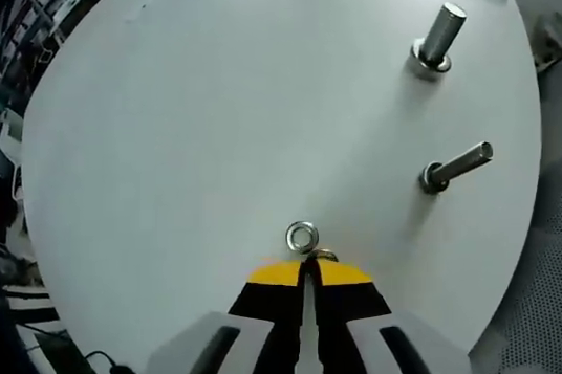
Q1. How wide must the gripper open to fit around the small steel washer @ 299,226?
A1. Probably around 2.0 centimeters.

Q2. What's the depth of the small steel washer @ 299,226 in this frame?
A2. It's 13.0 centimeters away.

